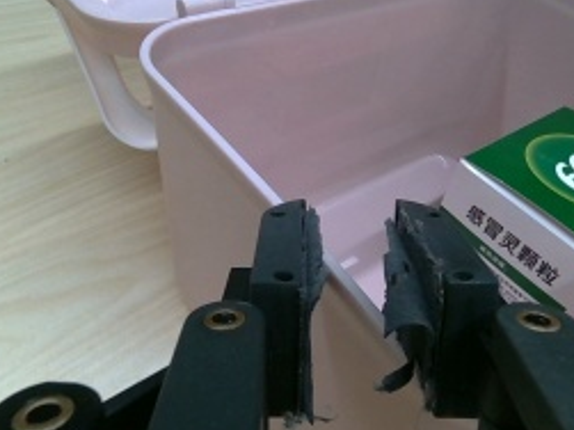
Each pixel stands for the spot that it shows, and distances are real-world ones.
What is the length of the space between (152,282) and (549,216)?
183 millimetres

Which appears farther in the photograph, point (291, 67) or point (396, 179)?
point (396, 179)

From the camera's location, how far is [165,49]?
16.6 cm

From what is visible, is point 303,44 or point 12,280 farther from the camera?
point 12,280

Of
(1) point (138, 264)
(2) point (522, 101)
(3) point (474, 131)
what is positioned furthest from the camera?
(3) point (474, 131)

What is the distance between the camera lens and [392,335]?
0.08 meters

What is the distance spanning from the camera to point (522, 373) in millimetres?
60

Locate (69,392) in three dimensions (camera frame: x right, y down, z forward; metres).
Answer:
(-0.027, 0.022, 0.062)

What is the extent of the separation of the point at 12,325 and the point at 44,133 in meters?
0.14

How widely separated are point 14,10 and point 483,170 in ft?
1.32

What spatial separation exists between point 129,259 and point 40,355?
0.199ft

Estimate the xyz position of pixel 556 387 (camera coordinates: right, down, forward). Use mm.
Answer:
(32, 20, 56)

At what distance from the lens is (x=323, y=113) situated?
0.24m

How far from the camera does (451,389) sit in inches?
2.99

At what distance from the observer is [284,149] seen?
0.784ft

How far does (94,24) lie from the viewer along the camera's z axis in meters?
0.19

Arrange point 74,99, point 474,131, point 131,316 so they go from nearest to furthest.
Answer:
point 131,316 < point 474,131 < point 74,99

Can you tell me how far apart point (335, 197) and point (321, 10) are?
0.11 meters

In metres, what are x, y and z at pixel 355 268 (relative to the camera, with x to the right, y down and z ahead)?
(0.036, 0.028, 0.258)

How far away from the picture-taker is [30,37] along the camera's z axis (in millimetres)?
391

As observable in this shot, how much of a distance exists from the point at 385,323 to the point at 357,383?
0.080ft

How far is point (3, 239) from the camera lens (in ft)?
0.85

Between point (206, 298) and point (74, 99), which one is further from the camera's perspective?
point (74, 99)
